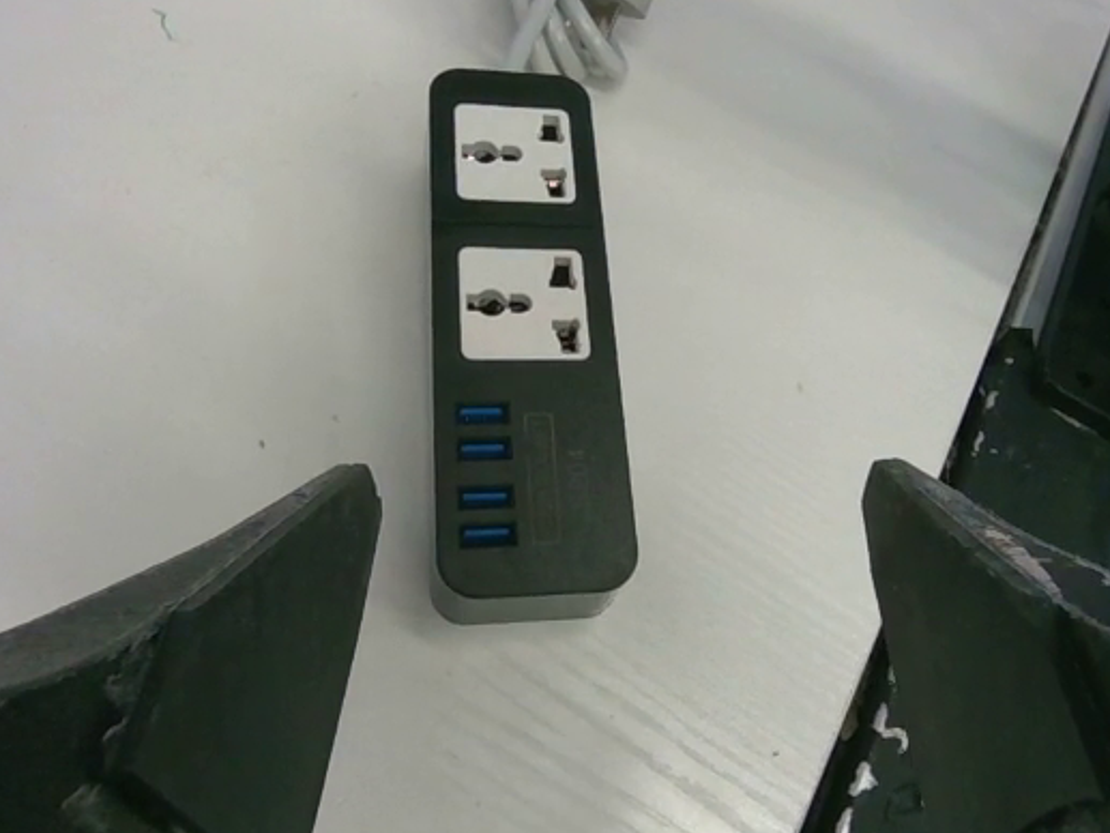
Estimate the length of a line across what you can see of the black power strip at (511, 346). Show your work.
Physical span ≈ 4.7 cm
Edge pixels: (433, 346), (615, 346)
Span in the image = 615 − 433 = 182 px
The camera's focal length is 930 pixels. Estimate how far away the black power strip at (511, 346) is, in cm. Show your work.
Depth = focal length × physical span / span in the image = 930 × 4.7 / 182 = 24.0 cm
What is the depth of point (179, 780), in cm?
8.3
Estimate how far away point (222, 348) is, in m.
0.264
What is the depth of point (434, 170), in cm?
26.0
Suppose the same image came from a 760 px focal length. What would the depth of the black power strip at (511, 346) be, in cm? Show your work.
Depth = focal length × physical span / span in the image = 760 × 4.7 / 182 = 19.6 cm
